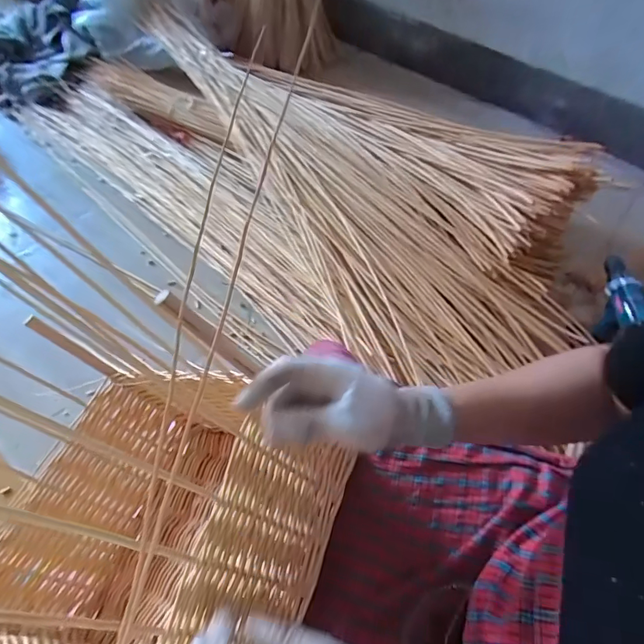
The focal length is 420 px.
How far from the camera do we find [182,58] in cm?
123.5

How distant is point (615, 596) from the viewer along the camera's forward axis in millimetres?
217

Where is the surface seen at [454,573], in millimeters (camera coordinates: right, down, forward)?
(143, 271, 453)

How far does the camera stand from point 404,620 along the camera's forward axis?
47.7 cm

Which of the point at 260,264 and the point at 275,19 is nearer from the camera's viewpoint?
the point at 260,264

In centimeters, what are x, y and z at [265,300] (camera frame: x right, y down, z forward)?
(-13.6, -5.2, 102.5)

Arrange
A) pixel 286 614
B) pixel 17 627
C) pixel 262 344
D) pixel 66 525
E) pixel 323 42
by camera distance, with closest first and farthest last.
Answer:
1. pixel 66 525
2. pixel 286 614
3. pixel 17 627
4. pixel 262 344
5. pixel 323 42

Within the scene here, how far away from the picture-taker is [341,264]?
100.6 centimetres

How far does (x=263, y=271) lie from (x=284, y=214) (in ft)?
0.605

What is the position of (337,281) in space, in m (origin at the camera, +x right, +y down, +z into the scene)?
(0.037, -0.098, 1.004)

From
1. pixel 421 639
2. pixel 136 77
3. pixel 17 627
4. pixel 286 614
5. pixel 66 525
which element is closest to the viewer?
pixel 66 525

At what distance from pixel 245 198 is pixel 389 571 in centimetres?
99.3

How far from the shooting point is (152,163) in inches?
48.65

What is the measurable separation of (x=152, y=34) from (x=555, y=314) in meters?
1.423

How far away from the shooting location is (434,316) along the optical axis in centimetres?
93.5

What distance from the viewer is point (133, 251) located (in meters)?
1.099

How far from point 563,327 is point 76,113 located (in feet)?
4.981

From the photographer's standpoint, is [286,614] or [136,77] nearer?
[286,614]

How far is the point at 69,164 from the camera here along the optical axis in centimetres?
124.1

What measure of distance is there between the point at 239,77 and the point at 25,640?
1.264 m

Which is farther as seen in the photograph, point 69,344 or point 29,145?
point 29,145

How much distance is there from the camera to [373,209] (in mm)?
1016

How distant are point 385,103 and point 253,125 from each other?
0.388 meters
